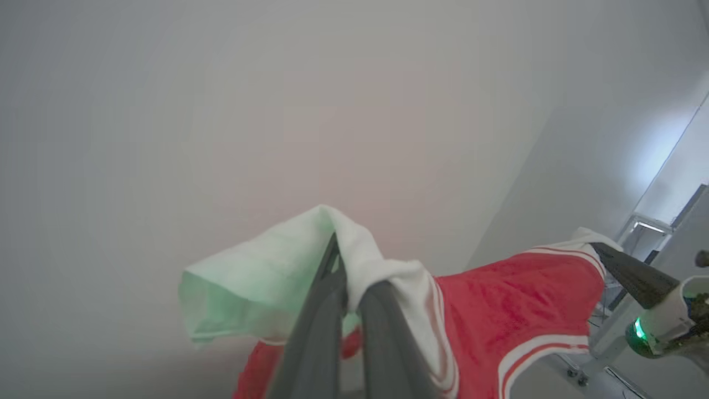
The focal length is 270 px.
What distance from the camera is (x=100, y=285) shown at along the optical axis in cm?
29.0

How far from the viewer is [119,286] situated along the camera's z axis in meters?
0.298

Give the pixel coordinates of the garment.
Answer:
(515, 310)

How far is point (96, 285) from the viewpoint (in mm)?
288

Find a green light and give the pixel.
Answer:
[637,327]

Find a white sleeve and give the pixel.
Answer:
(383, 266)

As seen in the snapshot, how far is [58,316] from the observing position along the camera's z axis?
28.3 cm

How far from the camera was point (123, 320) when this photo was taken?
1.022ft

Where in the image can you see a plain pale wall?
(277,110)
